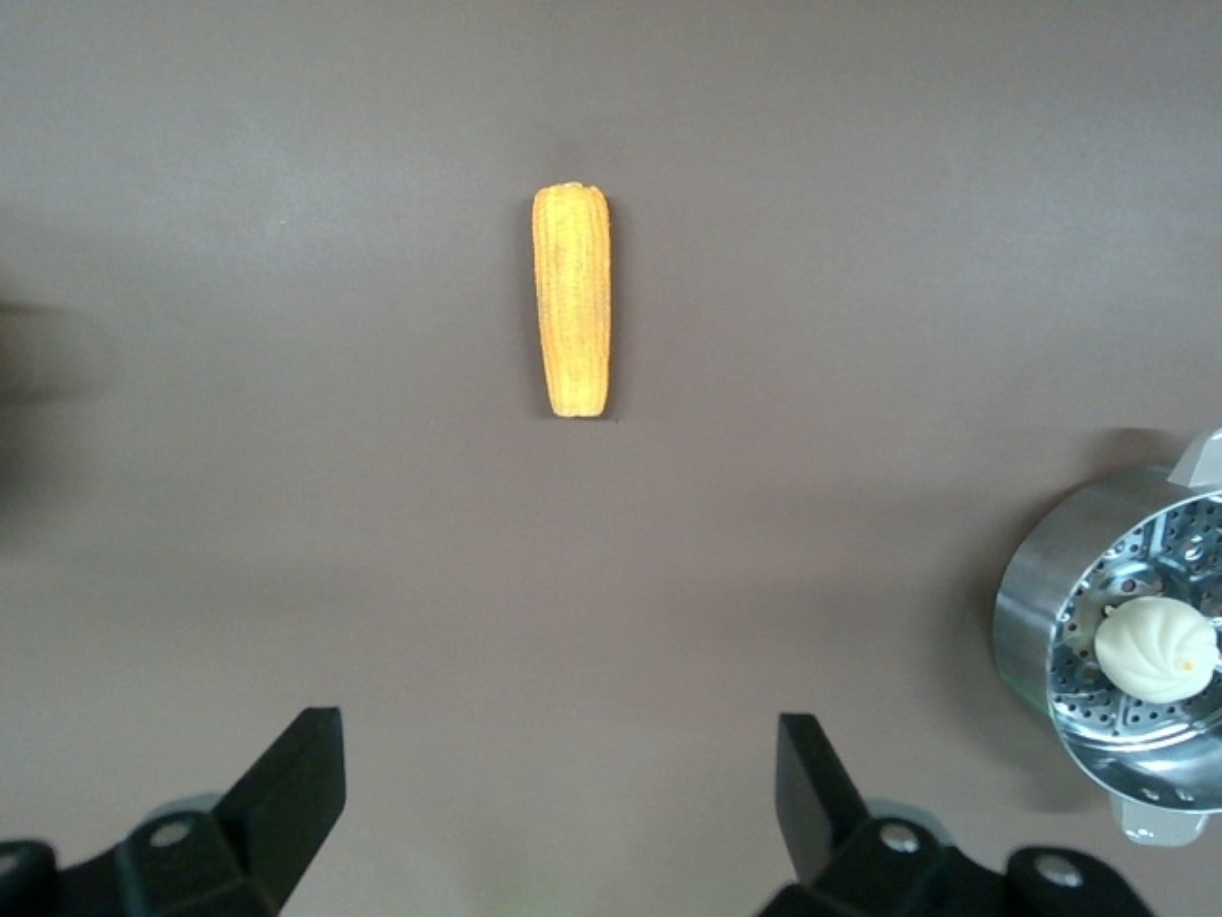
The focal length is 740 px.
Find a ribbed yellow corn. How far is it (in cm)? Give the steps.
Position in the image: (569, 214)
Opposite edges: (571, 184), (571, 415)
Apparent span = 415 - 184 = 231 px
Physical span ≈ 15.1 cm
Depth = focal length · physical span / apparent span = 740 · 15.1 / 231 = 48.4 cm
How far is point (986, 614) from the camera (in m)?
0.576
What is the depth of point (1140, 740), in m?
0.590
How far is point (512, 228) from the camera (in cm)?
51.7
